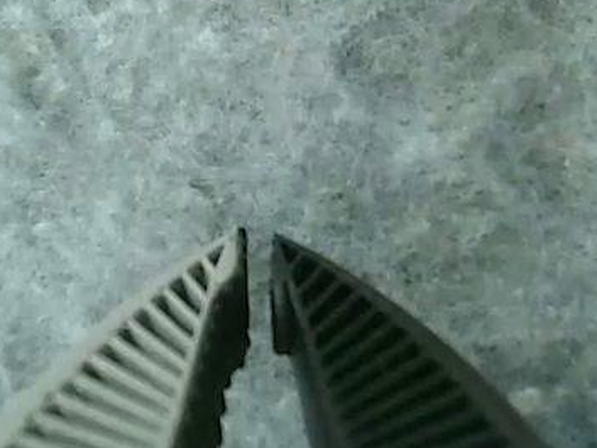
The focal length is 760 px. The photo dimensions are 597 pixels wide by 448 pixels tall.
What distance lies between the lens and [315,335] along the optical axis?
10.7 centimetres

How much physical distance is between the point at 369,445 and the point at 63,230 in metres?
0.08

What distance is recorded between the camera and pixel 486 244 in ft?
0.47

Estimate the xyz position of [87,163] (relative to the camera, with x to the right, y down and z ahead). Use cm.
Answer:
(-4.1, -1.2, 14.8)

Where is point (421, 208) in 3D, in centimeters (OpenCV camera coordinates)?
(2.3, -0.3, 14.3)

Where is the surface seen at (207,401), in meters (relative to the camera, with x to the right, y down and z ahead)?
(-0.012, 0.023, 0.102)

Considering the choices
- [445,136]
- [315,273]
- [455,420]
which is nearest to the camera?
[455,420]

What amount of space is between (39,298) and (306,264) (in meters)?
0.05

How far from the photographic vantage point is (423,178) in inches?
5.67

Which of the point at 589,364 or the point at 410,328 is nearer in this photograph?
the point at 410,328

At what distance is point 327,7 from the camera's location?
15.0 cm

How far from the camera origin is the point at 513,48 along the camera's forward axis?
147 millimetres

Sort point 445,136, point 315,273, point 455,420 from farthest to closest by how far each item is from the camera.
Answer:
point 445,136 → point 315,273 → point 455,420

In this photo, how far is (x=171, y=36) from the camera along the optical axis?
151mm

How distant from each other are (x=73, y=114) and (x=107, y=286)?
34 millimetres

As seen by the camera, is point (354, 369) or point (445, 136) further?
point (445, 136)

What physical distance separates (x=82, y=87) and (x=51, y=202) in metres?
0.02

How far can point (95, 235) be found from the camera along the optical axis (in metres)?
0.15

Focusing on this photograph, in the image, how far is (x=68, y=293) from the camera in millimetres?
145

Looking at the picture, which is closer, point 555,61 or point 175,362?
point 175,362

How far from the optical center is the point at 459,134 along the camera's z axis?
14.5cm

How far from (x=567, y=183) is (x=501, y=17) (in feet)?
0.12

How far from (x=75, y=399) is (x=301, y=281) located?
0.132 feet
